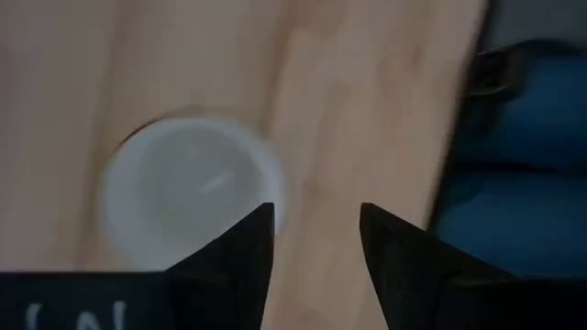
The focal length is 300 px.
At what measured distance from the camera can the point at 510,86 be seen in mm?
277

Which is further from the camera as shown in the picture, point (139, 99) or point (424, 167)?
point (424, 167)

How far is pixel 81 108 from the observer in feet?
0.760

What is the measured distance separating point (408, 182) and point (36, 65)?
349 mm

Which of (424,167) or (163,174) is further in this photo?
(424,167)

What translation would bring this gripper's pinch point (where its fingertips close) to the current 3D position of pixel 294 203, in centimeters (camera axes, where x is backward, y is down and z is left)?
(-18.4, 1.5, 1.1)

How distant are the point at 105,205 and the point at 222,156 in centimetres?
10.4

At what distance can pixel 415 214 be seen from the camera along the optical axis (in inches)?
13.27

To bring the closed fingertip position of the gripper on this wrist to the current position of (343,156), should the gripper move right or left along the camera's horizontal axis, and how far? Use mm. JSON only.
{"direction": "right", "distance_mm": 38}

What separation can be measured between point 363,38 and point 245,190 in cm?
18.7

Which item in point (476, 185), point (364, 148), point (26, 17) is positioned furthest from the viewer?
point (476, 185)

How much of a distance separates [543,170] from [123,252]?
48.2 centimetres

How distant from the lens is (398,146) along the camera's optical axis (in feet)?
1.042

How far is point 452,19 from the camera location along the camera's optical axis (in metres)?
0.315

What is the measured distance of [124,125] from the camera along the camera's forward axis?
0.794ft

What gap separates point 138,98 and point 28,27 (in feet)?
0.280

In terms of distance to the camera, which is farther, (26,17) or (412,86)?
(412,86)

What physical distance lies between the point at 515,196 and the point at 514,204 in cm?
1.0

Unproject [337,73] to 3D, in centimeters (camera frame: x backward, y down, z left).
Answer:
(-28.7, -9.1, -4.1)

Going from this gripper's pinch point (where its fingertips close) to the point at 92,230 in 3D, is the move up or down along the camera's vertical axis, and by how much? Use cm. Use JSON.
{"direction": "down", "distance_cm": 3.3}

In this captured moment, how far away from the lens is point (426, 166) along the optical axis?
33.2cm

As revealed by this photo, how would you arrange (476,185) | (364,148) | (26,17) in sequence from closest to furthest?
1. (26,17)
2. (364,148)
3. (476,185)

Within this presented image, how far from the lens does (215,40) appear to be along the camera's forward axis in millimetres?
252

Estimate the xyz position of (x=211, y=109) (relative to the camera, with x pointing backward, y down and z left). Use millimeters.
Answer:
(-259, -51, 74)

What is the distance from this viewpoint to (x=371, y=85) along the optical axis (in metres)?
0.299

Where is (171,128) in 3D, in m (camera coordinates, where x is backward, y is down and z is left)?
(-0.252, -0.033, 0.106)

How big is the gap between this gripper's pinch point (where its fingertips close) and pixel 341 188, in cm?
20.0
